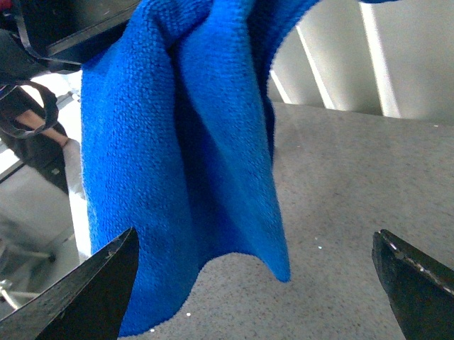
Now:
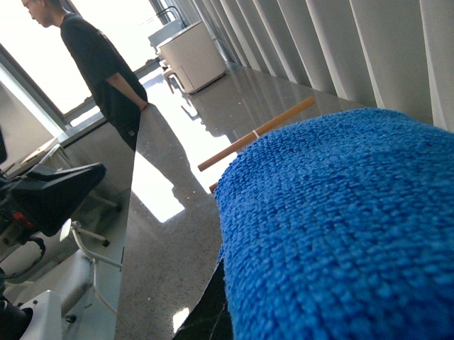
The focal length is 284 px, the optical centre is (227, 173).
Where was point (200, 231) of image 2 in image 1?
hidden
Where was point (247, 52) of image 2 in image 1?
hidden
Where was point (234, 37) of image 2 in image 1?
hidden
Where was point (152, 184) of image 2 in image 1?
hidden
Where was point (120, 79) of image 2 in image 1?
[33, 116]
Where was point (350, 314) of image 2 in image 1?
on the gripper
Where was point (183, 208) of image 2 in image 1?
hidden
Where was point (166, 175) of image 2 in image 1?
hidden
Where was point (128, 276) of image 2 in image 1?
hidden
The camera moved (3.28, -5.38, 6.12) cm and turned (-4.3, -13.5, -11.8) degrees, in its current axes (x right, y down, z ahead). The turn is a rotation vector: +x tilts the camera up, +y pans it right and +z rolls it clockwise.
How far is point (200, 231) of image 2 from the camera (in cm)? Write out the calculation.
Match in image 1: hidden, so can't triangulate
Estimated depth ≈ 57.8 cm
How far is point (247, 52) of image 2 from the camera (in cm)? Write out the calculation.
Match in image 1: hidden, so can't triangulate
Estimated depth ≈ 118.5 cm
